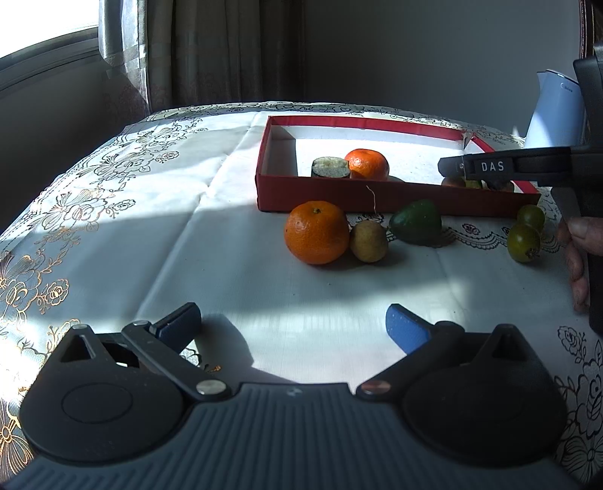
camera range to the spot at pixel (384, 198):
22.7 centimetres.
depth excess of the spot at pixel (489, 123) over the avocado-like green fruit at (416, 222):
80.0 centimetres.
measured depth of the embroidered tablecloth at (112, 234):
21.2 centimetres.
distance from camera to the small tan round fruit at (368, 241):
17.9 centimetres.
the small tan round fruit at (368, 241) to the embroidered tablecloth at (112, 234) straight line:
21.2 centimetres.
